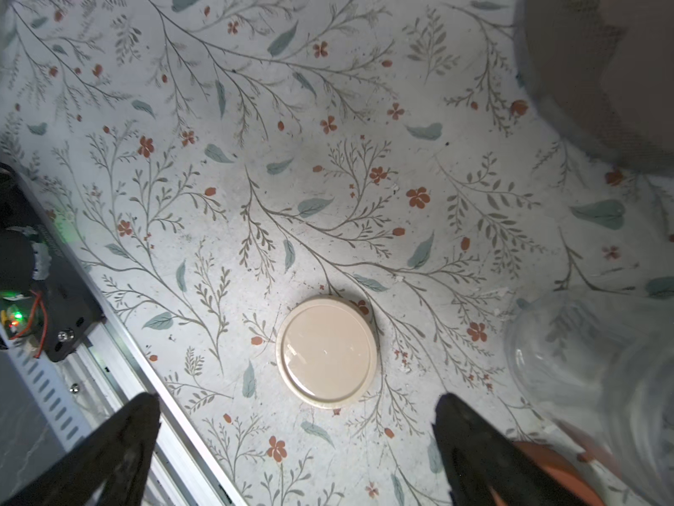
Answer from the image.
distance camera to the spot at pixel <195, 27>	25 cm
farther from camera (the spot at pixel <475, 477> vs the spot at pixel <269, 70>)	the spot at pixel <269, 70>
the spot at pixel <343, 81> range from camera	24 cm
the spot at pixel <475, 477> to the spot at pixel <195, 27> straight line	35 cm
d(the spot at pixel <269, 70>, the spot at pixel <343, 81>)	7 cm
